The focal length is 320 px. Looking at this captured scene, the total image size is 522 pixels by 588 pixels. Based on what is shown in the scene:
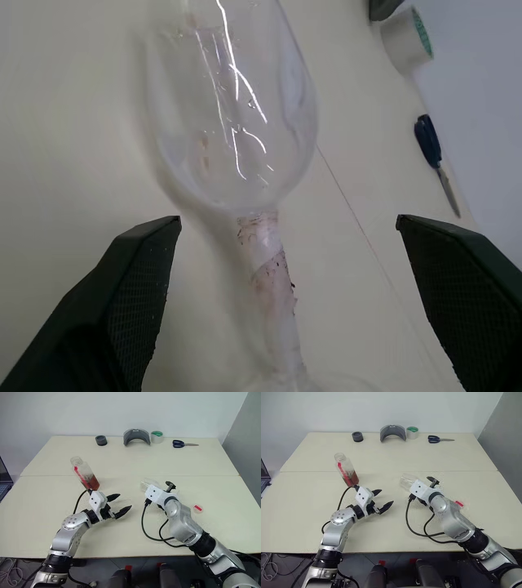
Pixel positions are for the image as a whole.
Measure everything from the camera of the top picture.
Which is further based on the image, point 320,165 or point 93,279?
point 320,165

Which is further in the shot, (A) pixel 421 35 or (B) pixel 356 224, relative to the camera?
(A) pixel 421 35

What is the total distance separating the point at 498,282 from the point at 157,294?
75mm

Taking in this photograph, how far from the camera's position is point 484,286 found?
6.4 centimetres

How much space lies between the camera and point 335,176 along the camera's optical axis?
0.28 m

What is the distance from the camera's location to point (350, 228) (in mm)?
281

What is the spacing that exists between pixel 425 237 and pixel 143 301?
7.3 cm

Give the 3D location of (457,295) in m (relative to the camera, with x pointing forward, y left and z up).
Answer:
(0.073, -0.046, -0.022)

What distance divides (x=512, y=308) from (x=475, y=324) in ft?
0.04

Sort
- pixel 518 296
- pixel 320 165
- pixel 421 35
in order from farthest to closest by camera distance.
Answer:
1. pixel 421 35
2. pixel 320 165
3. pixel 518 296

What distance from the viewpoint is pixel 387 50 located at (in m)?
0.59

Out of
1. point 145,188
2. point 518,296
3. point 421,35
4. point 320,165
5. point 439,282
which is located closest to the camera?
point 518,296

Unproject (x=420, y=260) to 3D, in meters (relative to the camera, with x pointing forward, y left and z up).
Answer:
(0.089, -0.046, -0.017)

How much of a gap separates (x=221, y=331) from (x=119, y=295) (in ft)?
0.30

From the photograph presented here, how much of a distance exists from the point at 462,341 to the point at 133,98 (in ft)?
0.51

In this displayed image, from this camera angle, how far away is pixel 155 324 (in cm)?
8.0

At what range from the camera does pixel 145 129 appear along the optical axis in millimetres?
151

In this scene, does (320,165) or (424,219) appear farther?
(320,165)

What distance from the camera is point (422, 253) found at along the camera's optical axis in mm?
87

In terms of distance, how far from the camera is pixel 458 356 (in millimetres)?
73

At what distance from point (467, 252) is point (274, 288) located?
0.280 feet

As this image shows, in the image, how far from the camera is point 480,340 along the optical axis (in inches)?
2.60

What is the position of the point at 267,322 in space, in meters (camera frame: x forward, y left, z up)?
(0.142, -0.005, -0.055)
